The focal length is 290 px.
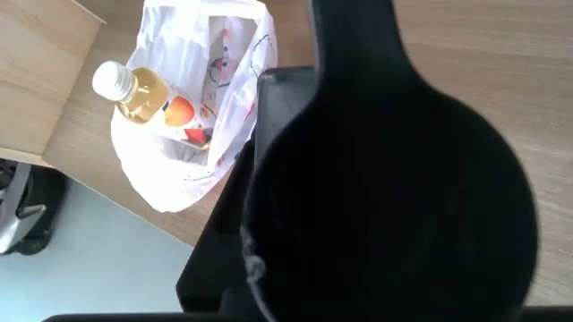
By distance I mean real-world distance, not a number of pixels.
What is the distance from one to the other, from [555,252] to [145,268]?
1420mm

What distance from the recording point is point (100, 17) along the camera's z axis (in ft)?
2.01

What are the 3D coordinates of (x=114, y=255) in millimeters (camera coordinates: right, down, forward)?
(-819, 464, 1390)

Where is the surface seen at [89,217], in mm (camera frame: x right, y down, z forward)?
(-1028, 311, 1522)

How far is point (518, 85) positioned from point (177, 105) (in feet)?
1.27

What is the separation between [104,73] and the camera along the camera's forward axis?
0.994ft

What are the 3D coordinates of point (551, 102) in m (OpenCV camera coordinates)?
(0.271, -0.057, 0.298)

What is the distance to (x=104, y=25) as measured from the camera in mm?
634

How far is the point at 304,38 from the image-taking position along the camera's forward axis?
43.8cm

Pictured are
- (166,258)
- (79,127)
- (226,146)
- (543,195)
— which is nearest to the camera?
(543,195)

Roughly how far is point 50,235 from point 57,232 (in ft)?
0.18

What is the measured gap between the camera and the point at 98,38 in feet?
2.09

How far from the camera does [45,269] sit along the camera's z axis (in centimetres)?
151.9

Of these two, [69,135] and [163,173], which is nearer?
[163,173]

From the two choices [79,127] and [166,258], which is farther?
[166,258]

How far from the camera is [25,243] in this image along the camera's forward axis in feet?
4.94

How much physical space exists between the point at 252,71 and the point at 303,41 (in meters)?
0.12

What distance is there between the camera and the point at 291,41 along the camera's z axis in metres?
0.45

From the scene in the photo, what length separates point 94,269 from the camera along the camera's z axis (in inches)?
55.37

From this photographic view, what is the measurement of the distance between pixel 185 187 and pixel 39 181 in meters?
1.61

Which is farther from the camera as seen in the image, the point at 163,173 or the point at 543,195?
the point at 163,173

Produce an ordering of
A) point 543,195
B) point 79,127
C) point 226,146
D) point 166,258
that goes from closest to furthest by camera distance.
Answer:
1. point 543,195
2. point 226,146
3. point 79,127
4. point 166,258

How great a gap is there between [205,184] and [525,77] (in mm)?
396
